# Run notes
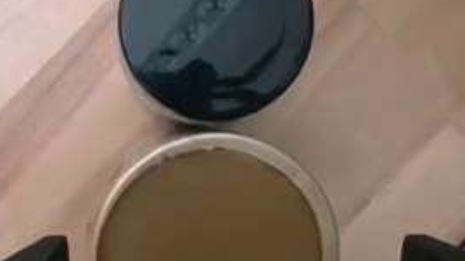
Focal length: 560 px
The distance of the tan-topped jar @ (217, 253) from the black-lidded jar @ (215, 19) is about 0.054m.
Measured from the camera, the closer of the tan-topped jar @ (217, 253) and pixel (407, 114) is the tan-topped jar @ (217, 253).
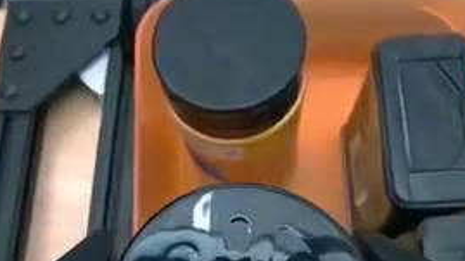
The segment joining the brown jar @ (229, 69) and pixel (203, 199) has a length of 0.067m.
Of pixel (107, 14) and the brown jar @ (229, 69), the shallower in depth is the brown jar @ (229, 69).
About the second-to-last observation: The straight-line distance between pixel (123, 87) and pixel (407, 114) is 0.123m.
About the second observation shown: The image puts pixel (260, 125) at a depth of 0.161m.
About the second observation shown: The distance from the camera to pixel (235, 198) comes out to 0.094m.
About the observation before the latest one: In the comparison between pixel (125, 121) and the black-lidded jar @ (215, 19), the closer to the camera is the black-lidded jar @ (215, 19).
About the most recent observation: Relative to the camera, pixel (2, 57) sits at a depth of 0.261m.
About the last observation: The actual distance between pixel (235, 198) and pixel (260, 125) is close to 0.068m.
